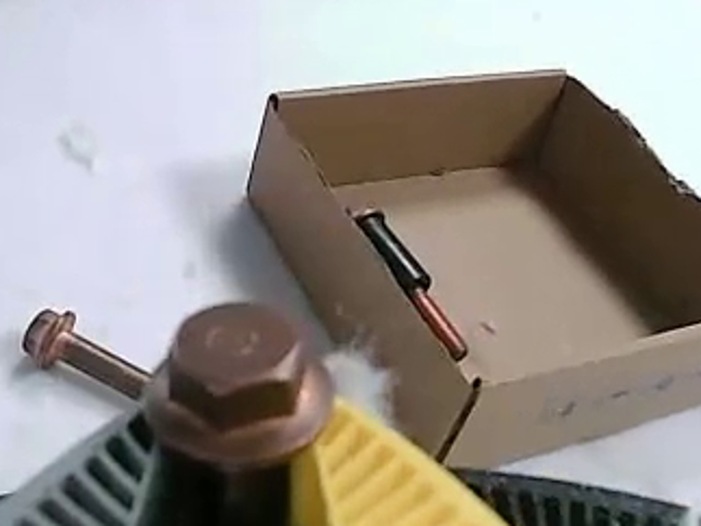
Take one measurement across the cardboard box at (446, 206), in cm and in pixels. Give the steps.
True span ≈ 16.5 cm
Edge pixels: (330, 90), (655, 416)
Span in the image = √((655 - 330)² + (416 - 90)²) = 460 px
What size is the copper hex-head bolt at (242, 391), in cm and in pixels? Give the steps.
True span ≈ 2.0 cm
Edge pixels: (169, 350), (317, 433)
Span in the image = √((317 - 169)² + (433 - 350)²) = 170 px
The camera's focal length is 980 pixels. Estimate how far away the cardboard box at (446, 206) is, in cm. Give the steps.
Distance from the camera = focal length × true span / span in the image = 980 × 16.5 / 460 = 35.2 cm
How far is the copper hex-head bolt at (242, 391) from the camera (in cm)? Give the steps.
Distance from the camera = focal length × true span / span in the image = 980 × 2.0 / 170 = 11.5 cm
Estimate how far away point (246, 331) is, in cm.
11.7
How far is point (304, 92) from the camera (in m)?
0.36
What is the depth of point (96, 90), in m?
0.43
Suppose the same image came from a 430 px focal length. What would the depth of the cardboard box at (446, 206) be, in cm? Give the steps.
Distance from the camera = focal length × true span / span in the image = 430 × 16.5 / 460 = 15.4 cm
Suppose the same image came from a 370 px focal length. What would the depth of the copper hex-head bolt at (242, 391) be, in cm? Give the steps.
Distance from the camera = focal length × true span / span in the image = 370 × 2.0 / 170 = 4.4 cm
